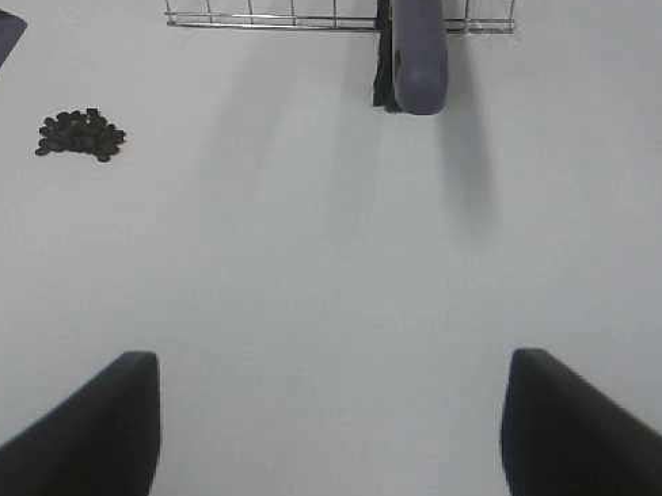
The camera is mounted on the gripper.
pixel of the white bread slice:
No white bread slice in this image
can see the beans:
1
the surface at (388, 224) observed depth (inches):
17.5
